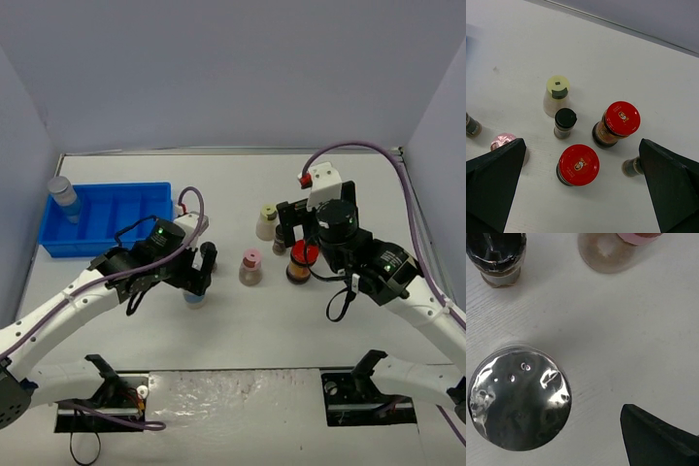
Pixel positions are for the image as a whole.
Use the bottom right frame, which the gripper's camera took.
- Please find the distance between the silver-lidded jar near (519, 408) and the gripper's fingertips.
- 0.012m.
